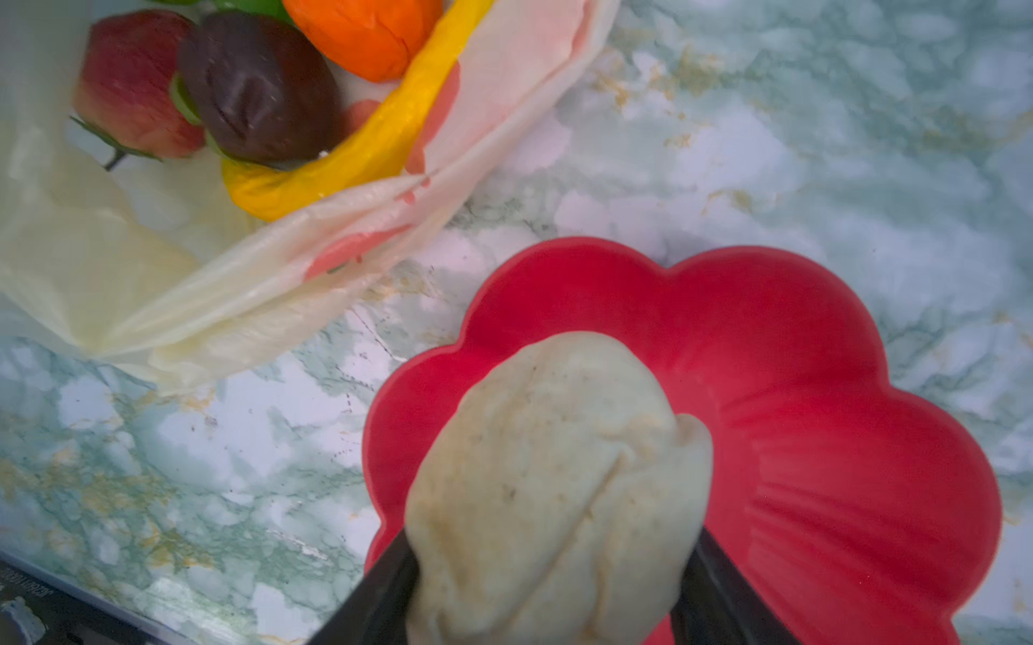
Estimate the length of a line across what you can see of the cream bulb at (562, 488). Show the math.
Real span ≈ 6.0 cm
Edge pixels: (410, 488), (710, 488)
Span in pixels = 710 − 410 = 300 px
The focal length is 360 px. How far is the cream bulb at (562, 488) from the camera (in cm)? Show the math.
Distance = focal length × real span / span in pixels = 360 × 6.0 / 300 = 7.2 cm
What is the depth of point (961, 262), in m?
0.17
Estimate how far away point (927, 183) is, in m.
0.16
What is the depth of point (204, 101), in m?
0.15
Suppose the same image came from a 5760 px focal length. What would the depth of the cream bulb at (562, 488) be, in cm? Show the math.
Distance = focal length × real span / span in pixels = 5760 × 6.0 / 300 = 115.2 cm
